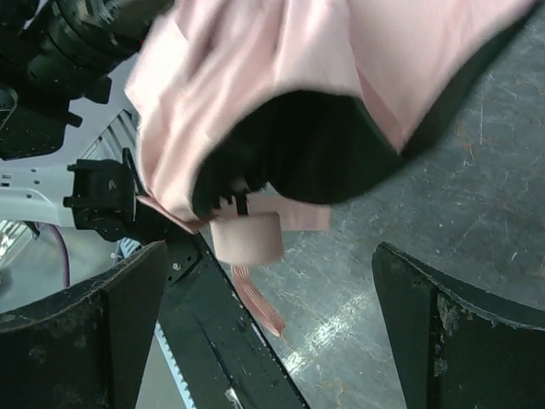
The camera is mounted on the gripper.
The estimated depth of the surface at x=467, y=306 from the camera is 81 millimetres.
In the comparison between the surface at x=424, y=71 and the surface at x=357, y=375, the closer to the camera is the surface at x=424, y=71.
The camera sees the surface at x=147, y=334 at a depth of 125 millimetres.
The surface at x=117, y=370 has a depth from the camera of 101 millimetres.
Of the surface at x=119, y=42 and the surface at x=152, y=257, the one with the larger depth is the surface at x=119, y=42.
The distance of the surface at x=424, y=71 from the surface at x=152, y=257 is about 108 millimetres.
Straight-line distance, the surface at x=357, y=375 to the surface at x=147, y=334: 278 millimetres.
